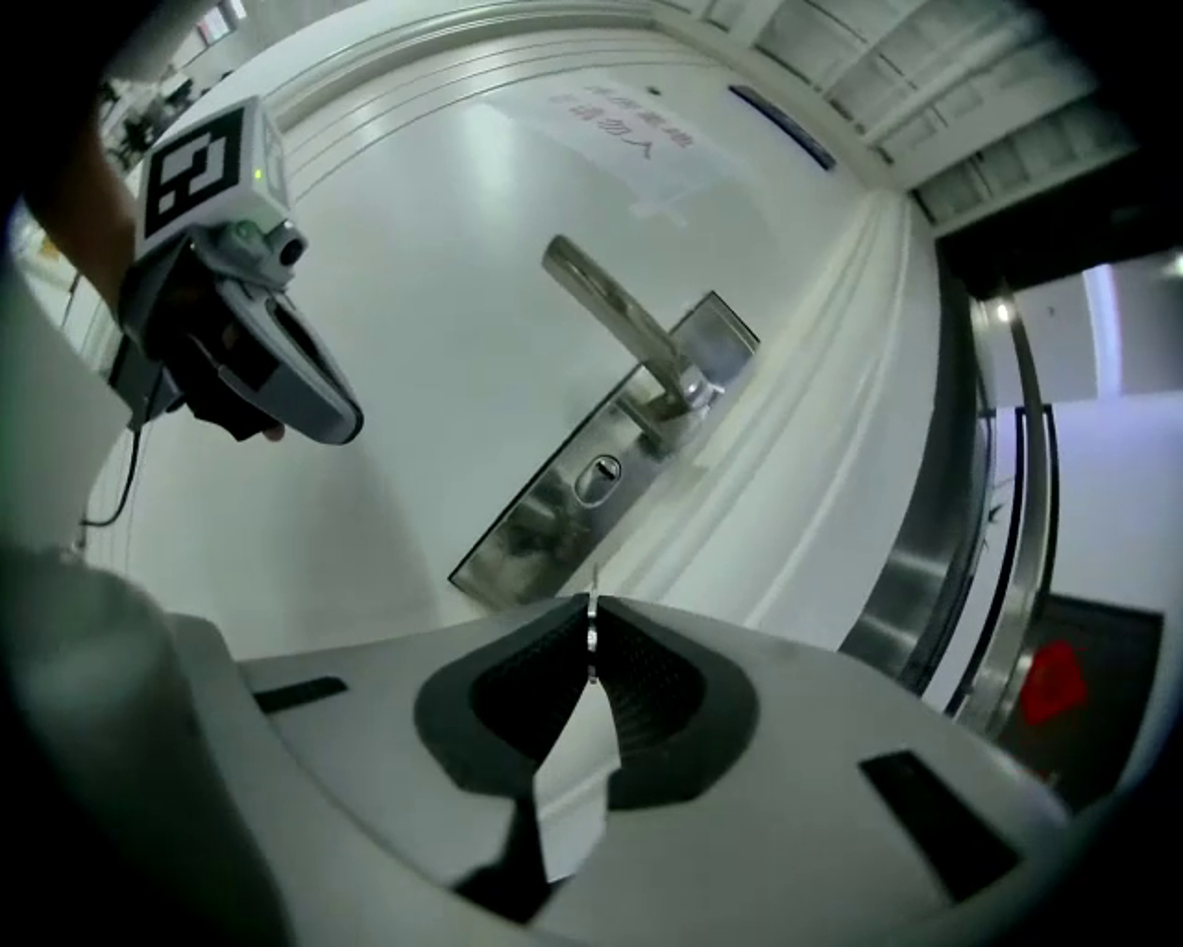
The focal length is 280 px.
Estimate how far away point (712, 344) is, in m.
0.22
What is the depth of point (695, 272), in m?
0.23
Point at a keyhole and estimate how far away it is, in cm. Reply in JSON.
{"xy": [597, 479], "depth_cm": 20.2}
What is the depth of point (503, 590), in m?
0.19
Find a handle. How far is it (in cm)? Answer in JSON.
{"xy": [620, 330], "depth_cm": 15.2}
